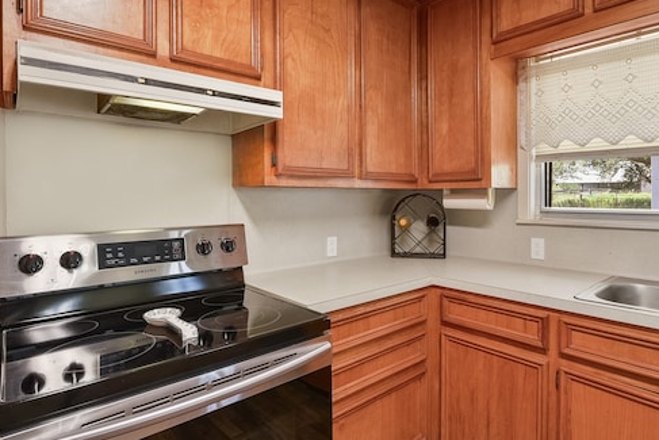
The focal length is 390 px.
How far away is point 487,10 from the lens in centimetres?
186

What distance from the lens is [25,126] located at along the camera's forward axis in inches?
53.6

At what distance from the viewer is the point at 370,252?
7.89 feet

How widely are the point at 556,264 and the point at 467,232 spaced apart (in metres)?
0.53

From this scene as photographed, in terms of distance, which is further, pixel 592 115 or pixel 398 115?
pixel 398 115

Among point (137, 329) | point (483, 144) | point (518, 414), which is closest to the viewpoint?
point (137, 329)

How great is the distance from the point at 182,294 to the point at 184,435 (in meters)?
0.62

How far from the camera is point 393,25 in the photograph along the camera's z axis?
81.1 inches

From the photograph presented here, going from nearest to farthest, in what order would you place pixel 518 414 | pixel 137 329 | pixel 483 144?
pixel 137 329, pixel 518 414, pixel 483 144

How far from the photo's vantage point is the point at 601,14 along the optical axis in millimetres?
1478

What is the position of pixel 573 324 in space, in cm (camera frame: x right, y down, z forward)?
(89, 38, 139)

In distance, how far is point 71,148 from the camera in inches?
56.8

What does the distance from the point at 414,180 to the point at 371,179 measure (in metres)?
0.35

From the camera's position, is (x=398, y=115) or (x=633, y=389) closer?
(x=633, y=389)

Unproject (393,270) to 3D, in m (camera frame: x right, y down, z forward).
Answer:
(0.33, 0.25, 1.98)

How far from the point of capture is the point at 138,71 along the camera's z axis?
1138 mm

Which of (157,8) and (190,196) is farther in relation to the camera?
(190,196)

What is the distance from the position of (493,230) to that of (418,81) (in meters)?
0.96

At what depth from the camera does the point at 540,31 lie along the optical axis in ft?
5.48

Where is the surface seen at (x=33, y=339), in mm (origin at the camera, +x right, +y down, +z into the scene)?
(-800, 319, 1162)

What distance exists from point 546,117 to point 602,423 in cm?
136

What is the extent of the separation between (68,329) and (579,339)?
1673 mm

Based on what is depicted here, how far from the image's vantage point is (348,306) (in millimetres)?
1529
